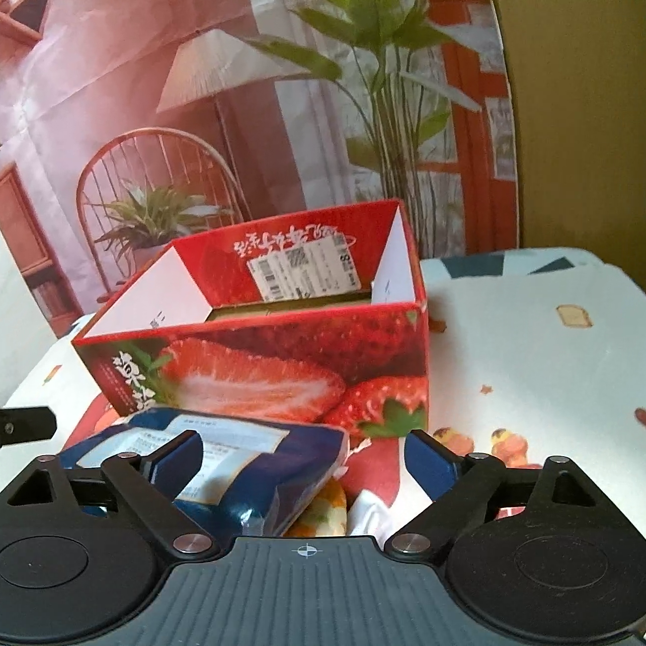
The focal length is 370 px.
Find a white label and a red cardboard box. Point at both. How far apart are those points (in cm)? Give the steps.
White label: pixel (318, 268), depth ≈ 45.1 cm
Red cardboard box: pixel (299, 317), depth ≈ 23.5 cm
Gap in the image plane ≈ 8.1 cm
Depth gap = 45.1 - 23.5 = 21.6 cm
Distance = sqrt(gap in the image plane^2 + depth gap^2) = sqrt(8.1^2 + 21.6^2) = 23.1 cm
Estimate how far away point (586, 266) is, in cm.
41.1
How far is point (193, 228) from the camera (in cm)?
69.9
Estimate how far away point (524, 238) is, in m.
0.581
